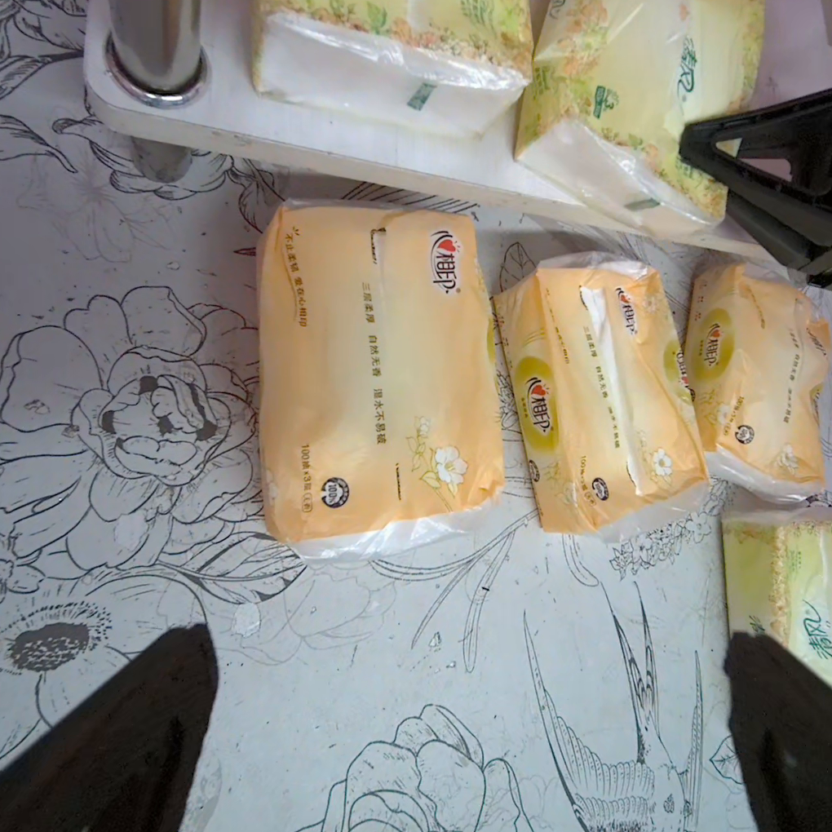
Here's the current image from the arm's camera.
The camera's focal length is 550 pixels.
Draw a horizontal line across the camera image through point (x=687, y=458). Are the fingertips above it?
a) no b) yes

a

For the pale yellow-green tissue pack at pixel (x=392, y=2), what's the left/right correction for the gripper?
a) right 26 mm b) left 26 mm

b

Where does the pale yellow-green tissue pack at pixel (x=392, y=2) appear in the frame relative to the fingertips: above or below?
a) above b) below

a

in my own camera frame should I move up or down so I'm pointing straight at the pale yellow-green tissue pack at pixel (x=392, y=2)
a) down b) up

b

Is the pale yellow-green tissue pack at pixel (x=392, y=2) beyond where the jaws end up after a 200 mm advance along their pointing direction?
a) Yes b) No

b

